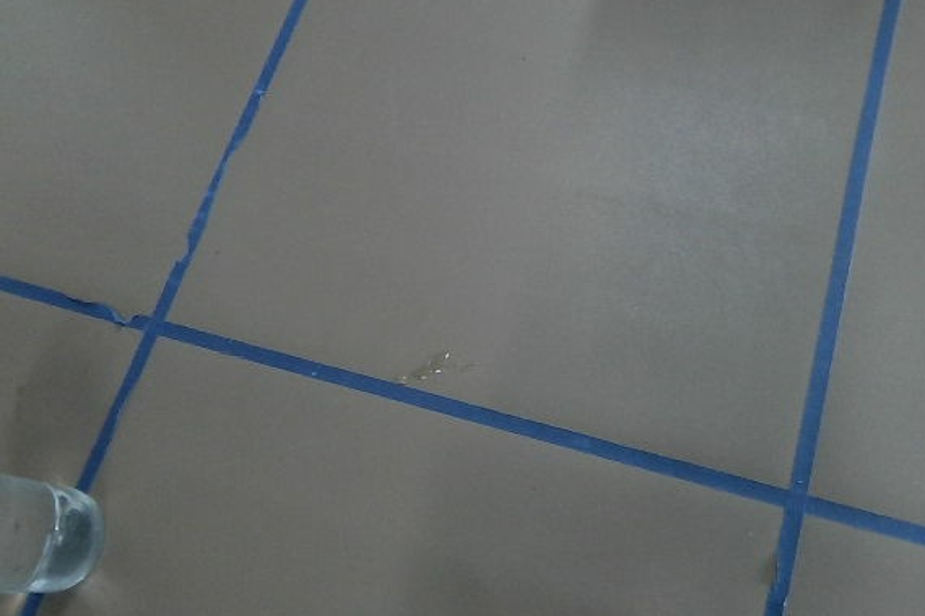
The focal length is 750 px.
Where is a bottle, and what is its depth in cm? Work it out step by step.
Pixel: (52, 529)
Edges: (52, 486), (52, 590)
Size in pixels = 590 - 486 = 104 px
True size ~ 5.8 cm
Distance from the camera = focal length * true size / size in pixels = 750 * 5.8 / 104 = 41.8 cm
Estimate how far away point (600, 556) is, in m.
0.414
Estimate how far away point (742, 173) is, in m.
0.474
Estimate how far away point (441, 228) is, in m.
0.481
